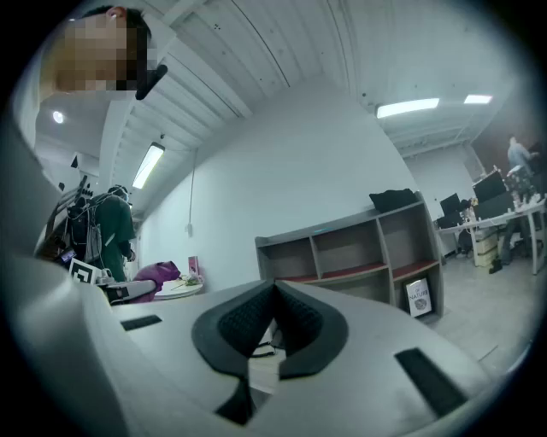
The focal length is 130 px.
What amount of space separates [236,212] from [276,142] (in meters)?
0.672

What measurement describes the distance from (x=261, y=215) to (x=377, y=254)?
2.489ft

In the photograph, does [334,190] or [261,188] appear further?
[261,188]

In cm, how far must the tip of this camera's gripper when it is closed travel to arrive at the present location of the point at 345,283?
68.2

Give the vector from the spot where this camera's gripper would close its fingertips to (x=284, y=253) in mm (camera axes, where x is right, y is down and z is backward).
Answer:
(68, 185, -673)

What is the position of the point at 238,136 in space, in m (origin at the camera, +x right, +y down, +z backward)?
(-0.388, -0.873, -1.255)

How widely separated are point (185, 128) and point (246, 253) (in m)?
1.799

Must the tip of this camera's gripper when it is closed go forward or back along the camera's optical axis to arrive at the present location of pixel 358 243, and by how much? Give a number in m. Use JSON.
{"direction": "forward", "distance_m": 0.498}

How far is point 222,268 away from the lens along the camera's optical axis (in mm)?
1004

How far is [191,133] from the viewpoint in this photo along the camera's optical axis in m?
1.420

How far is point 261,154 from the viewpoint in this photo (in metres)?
1.039

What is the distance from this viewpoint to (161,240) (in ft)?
5.788

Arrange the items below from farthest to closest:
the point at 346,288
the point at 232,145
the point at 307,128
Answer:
1. the point at 232,145
2. the point at 307,128
3. the point at 346,288

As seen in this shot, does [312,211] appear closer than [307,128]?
Yes

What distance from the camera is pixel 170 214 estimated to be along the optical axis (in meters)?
1.711

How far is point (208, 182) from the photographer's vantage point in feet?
4.398

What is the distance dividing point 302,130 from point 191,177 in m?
1.544

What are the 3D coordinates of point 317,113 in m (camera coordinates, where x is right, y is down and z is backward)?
(0.354, -0.843, -0.863)

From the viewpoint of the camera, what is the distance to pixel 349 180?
68.2 cm

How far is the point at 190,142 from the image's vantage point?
1554 mm

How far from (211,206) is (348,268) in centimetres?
125.3

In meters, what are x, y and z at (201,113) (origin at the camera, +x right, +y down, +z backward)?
(-0.903, -1.272, -1.216)

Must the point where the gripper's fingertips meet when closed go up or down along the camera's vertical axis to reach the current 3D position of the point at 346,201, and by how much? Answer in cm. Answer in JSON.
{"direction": "up", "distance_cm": 13.2}

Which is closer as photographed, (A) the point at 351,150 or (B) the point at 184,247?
(A) the point at 351,150

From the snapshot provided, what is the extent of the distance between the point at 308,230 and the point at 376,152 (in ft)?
2.147

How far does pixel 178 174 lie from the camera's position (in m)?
1.867

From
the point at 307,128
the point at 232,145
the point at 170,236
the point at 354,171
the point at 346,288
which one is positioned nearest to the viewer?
the point at 346,288
